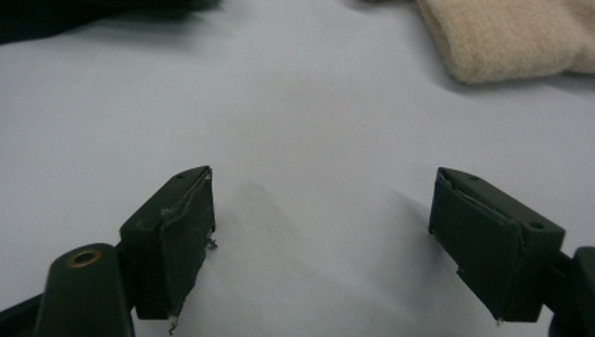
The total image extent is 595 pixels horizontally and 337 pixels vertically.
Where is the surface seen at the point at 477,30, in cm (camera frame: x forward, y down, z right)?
(13.0, -5.9, 7.8)

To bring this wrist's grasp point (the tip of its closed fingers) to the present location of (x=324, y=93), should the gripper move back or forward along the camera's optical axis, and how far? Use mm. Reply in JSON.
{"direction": "forward", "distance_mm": 24}

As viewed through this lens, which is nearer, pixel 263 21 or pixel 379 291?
pixel 379 291

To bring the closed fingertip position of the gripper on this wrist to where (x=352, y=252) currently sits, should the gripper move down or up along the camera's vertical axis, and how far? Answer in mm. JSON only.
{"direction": "down", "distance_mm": 22}

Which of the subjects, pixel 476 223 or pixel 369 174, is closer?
pixel 476 223

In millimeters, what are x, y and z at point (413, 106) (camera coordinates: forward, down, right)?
(134, -27, 51)

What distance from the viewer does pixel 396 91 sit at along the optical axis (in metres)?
0.138

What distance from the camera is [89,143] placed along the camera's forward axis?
0.121 metres

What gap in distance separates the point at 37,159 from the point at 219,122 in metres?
0.071

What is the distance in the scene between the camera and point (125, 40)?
0.492 feet

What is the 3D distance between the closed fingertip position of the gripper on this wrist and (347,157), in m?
0.017

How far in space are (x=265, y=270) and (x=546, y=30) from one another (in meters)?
0.152

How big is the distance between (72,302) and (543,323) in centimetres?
11.1

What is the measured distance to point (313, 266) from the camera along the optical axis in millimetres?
101

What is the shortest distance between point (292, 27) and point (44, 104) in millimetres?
119

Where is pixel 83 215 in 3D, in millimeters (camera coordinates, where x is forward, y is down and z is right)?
(107, 17, -75)

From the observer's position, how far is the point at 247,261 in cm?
10.1

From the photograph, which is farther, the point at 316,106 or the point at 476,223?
the point at 316,106

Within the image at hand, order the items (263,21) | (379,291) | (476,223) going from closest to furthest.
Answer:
(476,223), (379,291), (263,21)

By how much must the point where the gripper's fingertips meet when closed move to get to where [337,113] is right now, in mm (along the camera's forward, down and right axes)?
(19, -30, 9)

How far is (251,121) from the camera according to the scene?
0.128 meters

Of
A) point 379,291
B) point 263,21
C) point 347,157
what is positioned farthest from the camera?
point 263,21

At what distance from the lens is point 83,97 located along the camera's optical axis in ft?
0.433

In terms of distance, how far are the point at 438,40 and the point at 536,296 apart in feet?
0.398

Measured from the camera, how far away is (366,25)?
0.160 meters

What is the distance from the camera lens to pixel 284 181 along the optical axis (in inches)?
4.53

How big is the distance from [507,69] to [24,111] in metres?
0.205
